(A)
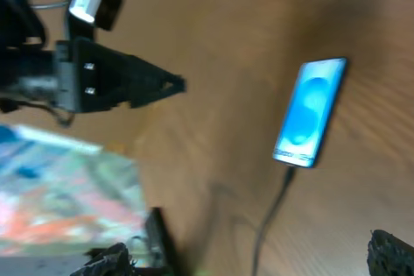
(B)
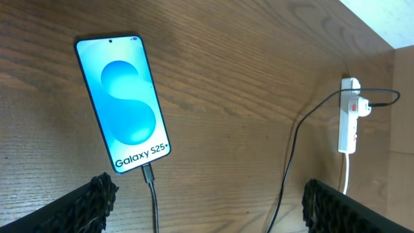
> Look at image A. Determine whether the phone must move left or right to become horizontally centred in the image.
left
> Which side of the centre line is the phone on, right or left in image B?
left
